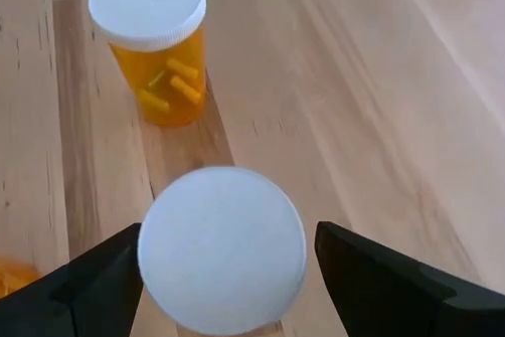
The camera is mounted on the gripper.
Operator: Please find the distance between the white cap at pixel (221, 242) and the gripper's fingertips.
a: 0.6 in
b: 1.0 in
Robot: b
